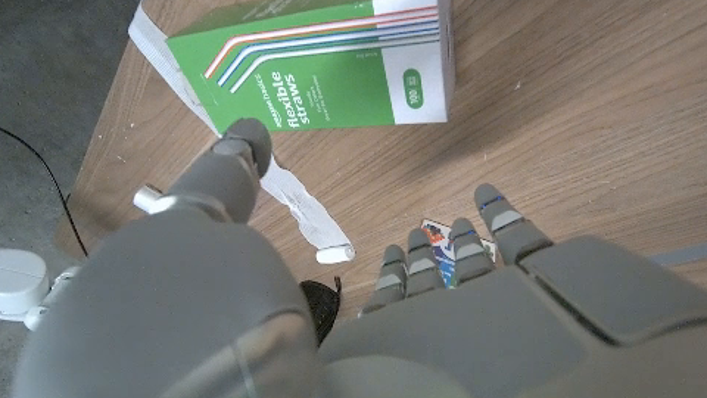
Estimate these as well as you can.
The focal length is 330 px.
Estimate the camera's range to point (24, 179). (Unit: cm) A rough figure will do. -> 84cm
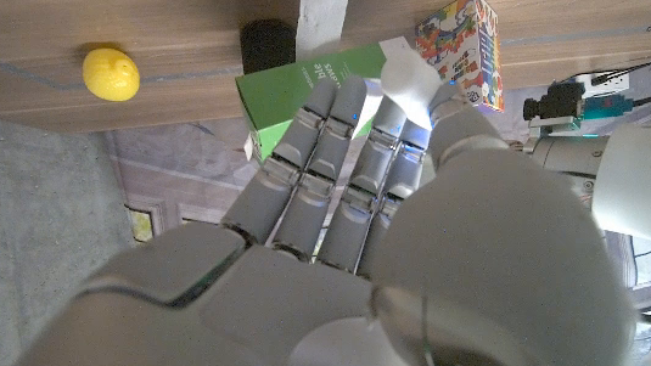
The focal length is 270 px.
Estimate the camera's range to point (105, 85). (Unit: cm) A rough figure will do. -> 38cm
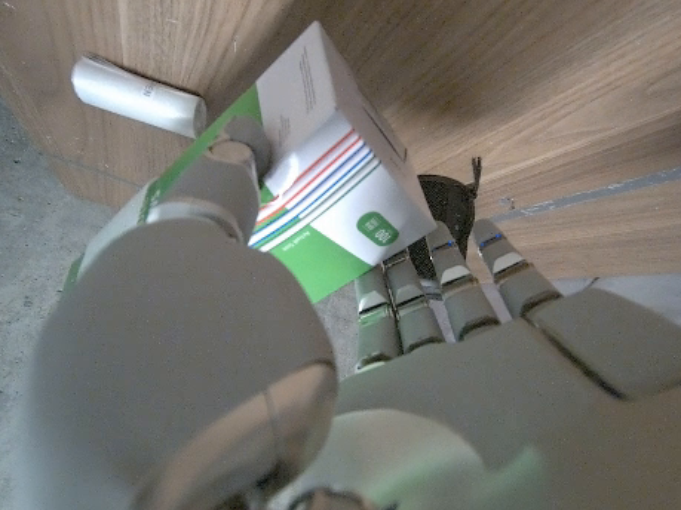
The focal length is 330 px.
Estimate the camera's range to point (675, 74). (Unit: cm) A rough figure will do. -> 16cm
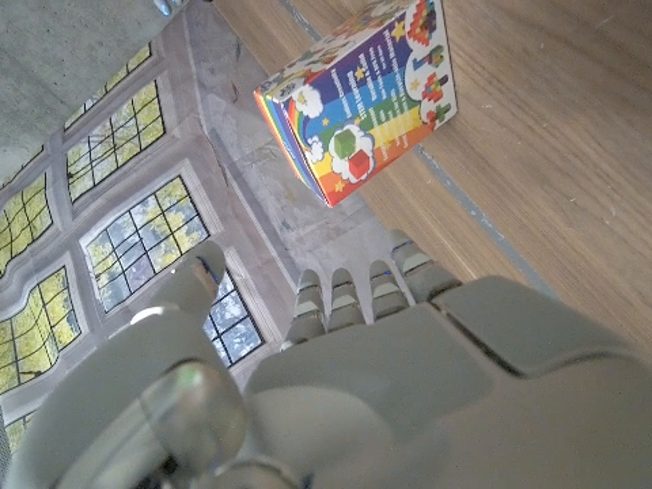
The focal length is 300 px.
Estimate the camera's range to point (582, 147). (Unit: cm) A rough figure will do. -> 20cm
